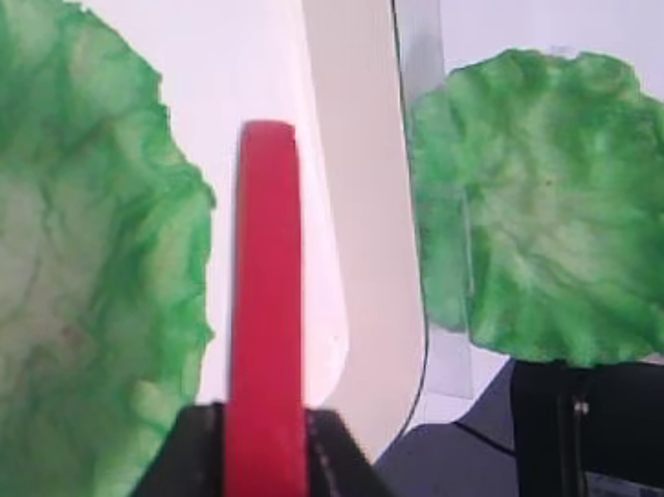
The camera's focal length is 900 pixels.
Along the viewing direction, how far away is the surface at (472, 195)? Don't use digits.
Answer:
thirteen inches
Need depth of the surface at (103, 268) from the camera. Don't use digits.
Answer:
seven inches
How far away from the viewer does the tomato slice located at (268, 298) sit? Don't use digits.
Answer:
four inches
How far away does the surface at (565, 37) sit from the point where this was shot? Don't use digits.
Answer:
eighteen inches
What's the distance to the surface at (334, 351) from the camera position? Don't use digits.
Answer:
twelve inches
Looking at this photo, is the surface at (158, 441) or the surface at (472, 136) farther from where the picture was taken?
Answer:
the surface at (472, 136)
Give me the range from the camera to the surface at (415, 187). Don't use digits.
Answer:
eleven inches
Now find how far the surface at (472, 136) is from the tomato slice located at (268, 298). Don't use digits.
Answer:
nine inches
